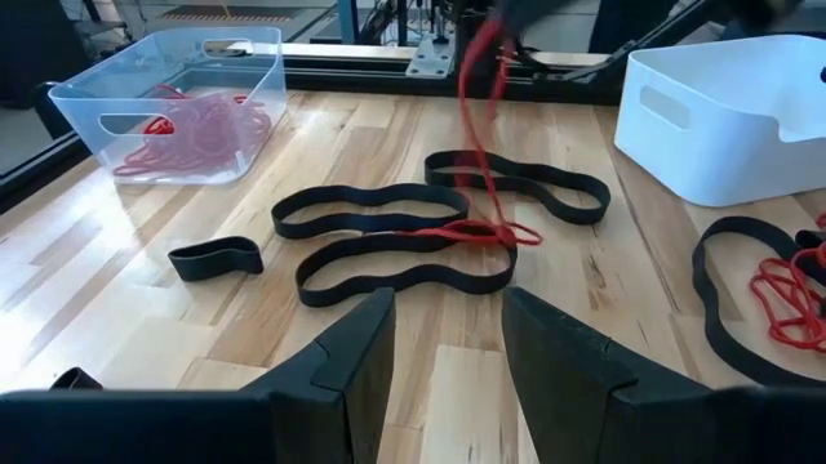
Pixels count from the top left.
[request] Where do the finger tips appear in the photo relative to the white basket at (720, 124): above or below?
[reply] below
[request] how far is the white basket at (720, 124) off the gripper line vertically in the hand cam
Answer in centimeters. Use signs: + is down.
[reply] -3.0
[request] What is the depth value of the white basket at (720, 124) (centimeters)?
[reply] 28.2
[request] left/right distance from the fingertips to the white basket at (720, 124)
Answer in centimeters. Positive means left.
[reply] -19.7
